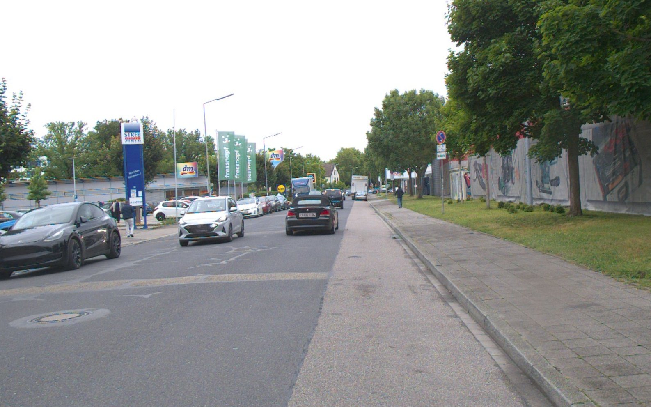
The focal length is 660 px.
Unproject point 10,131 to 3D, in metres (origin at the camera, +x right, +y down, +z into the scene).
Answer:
(-12.19, -2.68, 26.20)

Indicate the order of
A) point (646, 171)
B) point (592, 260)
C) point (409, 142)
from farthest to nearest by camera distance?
point (409, 142), point (646, 171), point (592, 260)

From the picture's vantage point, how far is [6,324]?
8.61m

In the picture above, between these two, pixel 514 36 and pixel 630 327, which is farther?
pixel 514 36

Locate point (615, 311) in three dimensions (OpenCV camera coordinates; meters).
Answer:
(3.10, 1.11, 6.99)

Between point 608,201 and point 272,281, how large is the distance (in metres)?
16.1

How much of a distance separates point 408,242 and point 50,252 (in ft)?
30.9

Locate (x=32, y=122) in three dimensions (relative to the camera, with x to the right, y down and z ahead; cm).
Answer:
(-1188, -313, 2734)

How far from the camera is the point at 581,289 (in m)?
8.46

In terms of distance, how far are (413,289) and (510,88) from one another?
9.74 meters

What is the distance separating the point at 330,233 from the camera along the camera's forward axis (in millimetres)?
23034

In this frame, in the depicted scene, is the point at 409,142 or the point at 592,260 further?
the point at 409,142

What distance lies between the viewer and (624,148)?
21.3 meters

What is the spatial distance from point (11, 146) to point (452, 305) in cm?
2207

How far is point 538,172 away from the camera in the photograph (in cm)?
3155

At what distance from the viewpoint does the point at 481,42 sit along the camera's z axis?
19535 mm

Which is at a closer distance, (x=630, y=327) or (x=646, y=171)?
(x=630, y=327)

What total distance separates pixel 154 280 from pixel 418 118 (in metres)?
51.1

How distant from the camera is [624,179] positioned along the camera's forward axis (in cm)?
2155

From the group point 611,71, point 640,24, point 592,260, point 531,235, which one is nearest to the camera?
point 592,260

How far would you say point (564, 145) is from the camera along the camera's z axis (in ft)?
61.1

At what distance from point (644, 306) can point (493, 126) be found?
13.6 meters

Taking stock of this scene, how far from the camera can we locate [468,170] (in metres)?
51.4
